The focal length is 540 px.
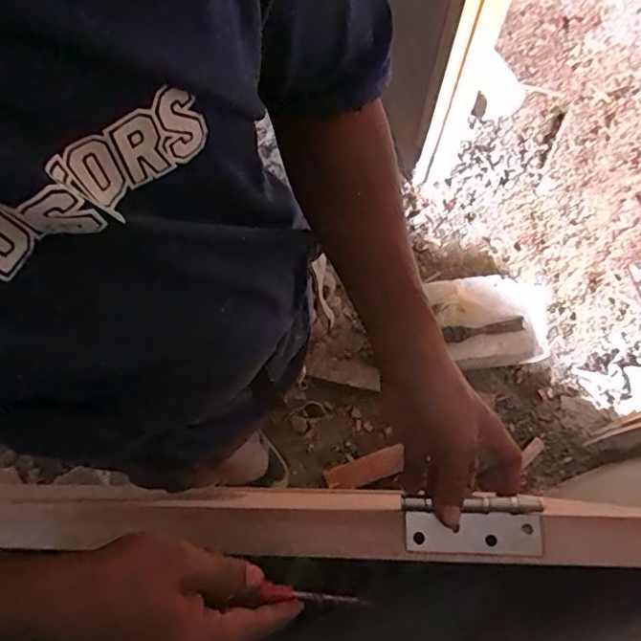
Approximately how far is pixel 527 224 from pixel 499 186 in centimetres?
13.5

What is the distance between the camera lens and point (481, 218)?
1490mm

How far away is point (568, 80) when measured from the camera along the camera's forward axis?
66.41 inches

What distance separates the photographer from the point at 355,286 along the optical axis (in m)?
0.441

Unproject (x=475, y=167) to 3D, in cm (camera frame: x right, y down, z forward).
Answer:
(44.3, -43.7, 153.5)

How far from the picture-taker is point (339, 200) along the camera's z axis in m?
0.419

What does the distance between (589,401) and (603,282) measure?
345mm

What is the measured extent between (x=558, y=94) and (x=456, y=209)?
54.9 centimetres

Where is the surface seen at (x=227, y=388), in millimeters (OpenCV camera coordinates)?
(-73, 54, 422)

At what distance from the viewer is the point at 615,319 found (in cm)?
140.2

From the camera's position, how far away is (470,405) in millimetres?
404

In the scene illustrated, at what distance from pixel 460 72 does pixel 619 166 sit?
0.729 meters

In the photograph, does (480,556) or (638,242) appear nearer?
(480,556)

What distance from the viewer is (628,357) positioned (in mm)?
1353

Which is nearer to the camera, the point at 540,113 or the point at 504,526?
the point at 504,526

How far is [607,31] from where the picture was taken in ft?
5.570

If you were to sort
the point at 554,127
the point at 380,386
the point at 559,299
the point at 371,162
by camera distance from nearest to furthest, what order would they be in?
the point at 371,162 → the point at 380,386 → the point at 559,299 → the point at 554,127

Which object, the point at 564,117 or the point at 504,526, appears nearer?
the point at 504,526

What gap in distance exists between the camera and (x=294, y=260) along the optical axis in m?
0.444

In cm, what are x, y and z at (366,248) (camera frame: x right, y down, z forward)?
(3.7, -5.7, 42.3)

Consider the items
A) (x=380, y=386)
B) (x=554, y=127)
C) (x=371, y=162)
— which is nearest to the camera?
(x=371, y=162)

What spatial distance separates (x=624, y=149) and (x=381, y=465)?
154.4 centimetres

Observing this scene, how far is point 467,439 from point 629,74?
1.746 m
